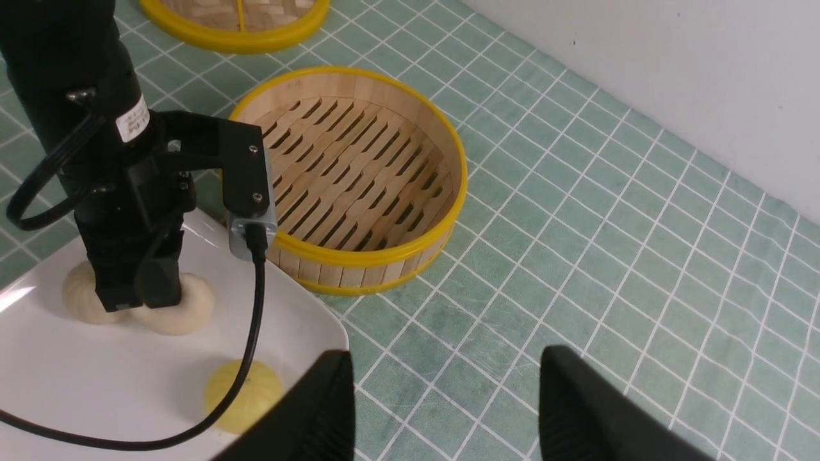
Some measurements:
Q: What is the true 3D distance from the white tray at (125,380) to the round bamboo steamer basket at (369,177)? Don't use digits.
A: twenty-seven centimetres
